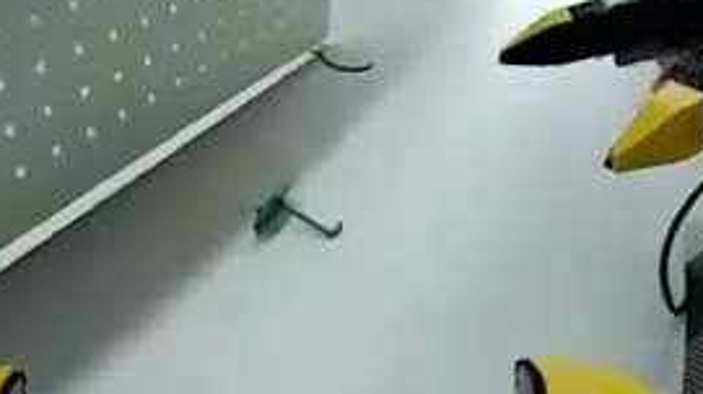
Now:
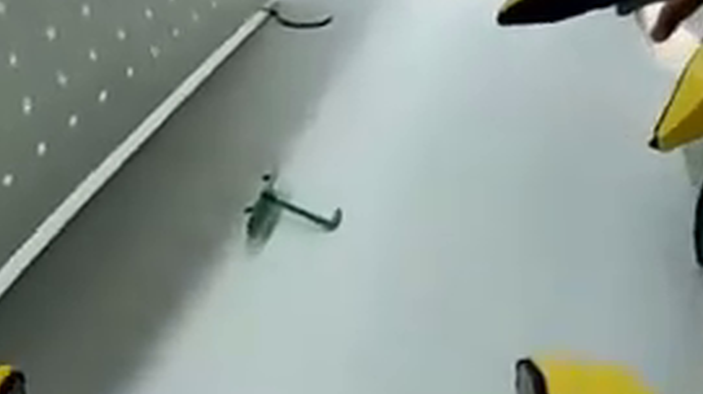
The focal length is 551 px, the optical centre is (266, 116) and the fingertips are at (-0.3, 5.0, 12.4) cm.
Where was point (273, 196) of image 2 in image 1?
[284, 204]
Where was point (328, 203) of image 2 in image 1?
[332, 215]
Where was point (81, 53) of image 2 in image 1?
[109, 70]
